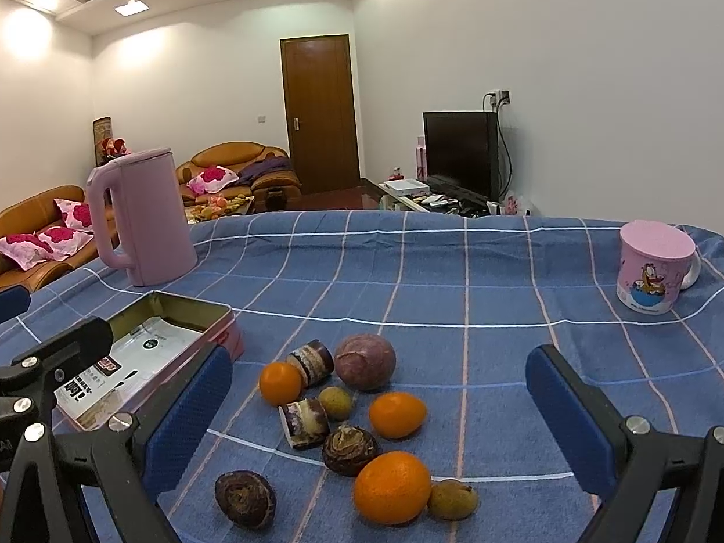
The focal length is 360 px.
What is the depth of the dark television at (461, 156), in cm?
197.8
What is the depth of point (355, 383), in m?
0.270
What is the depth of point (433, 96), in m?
2.406
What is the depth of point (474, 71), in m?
1.829
